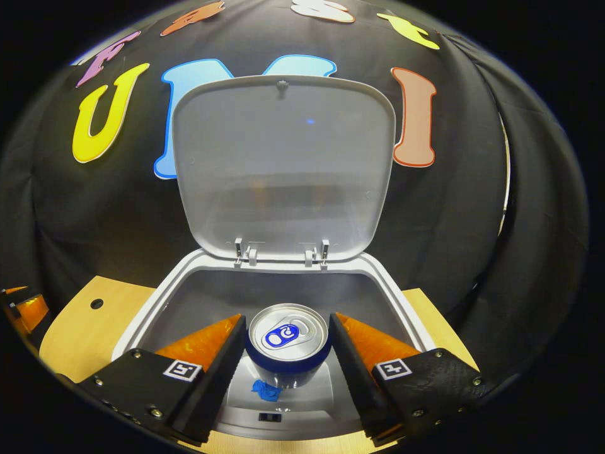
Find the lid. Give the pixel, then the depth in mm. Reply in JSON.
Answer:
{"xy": [283, 164], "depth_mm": 163}

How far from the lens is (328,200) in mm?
181

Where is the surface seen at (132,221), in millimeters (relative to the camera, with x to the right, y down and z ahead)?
(-392, -20, 343)

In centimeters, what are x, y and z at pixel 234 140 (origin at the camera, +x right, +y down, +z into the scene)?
(-5.5, -8.3, 14.8)

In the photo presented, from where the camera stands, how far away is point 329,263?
0.214 metres

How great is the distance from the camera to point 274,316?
0.429 feet

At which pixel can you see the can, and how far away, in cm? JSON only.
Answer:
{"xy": [289, 347], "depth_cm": 11.4}

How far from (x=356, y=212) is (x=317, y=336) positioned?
0.127m

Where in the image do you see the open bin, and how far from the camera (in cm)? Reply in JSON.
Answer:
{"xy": [160, 302], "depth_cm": 12.7}

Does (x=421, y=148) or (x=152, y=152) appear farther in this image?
(x=421, y=148)

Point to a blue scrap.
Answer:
(266, 391)

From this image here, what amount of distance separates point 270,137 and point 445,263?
642 millimetres

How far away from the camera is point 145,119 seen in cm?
25.4

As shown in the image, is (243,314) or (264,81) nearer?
(264,81)

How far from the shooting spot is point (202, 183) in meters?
0.166

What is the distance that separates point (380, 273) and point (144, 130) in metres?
0.483

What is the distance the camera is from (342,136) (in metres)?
0.150

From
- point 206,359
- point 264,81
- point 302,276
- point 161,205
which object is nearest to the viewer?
point 206,359

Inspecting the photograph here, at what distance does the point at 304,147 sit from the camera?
0.508ft

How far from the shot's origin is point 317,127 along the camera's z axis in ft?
0.478

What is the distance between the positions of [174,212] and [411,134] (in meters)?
0.547
